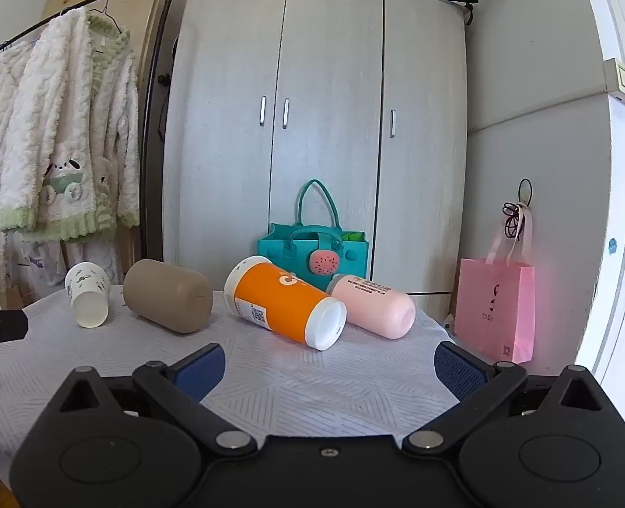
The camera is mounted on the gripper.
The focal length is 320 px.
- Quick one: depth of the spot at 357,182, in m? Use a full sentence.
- The distance from the camera to the spot at 357,182 is 1.048m.
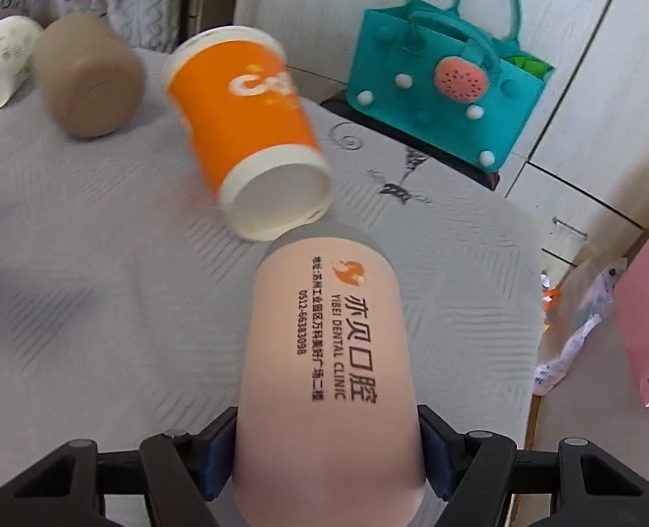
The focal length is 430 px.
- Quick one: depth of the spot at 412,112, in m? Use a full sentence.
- The distance from the camera to the spot at 412,112 is 0.685m.
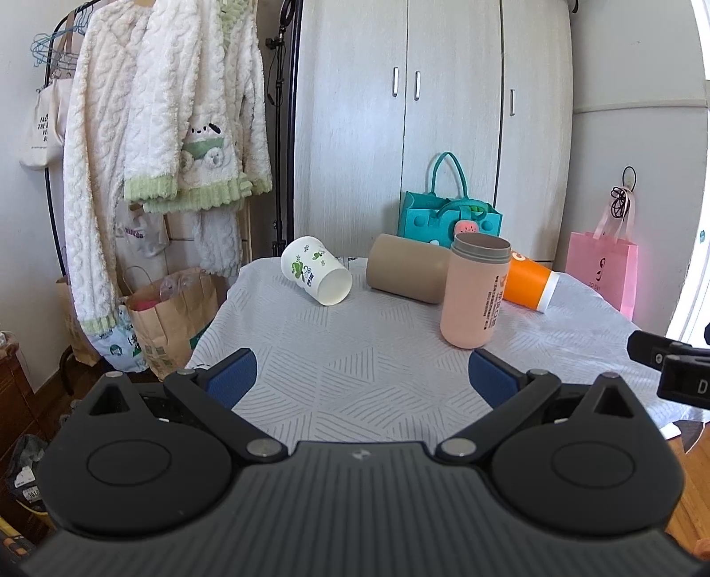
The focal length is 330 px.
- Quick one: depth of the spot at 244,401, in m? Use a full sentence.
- The distance from the camera to the spot at 244,401 is 0.245m.
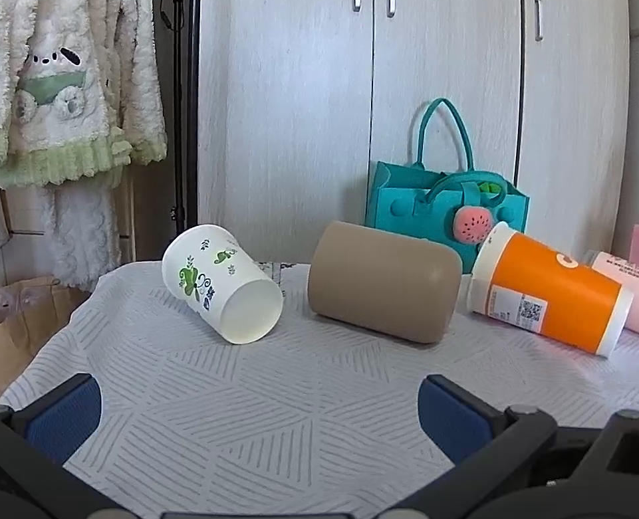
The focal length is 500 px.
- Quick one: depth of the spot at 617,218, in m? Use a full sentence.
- The distance from the camera to the spot at 617,218 is 1.153m.
